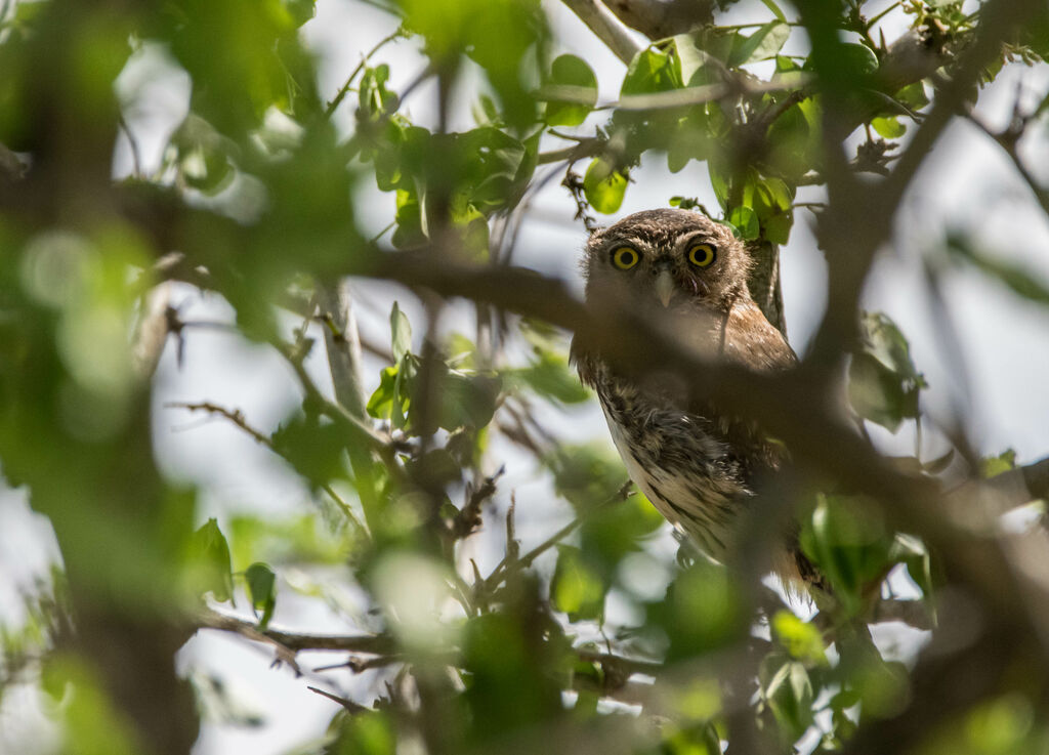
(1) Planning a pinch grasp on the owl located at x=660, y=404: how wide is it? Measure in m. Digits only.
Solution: 0.071
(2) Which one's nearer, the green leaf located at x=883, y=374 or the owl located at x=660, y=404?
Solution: green leaf
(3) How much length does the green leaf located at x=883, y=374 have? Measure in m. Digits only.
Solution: 0.032
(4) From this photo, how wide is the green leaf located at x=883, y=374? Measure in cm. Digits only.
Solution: 1.8
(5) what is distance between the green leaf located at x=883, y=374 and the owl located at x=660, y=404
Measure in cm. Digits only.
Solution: 13.7
